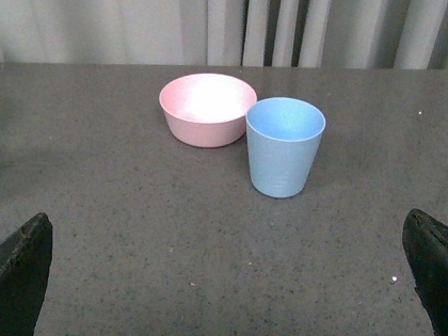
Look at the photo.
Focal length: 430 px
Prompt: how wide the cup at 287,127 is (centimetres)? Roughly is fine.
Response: 7 cm

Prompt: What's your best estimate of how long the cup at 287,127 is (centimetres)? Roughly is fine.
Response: 10 cm

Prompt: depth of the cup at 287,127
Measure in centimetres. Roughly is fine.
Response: 45 cm

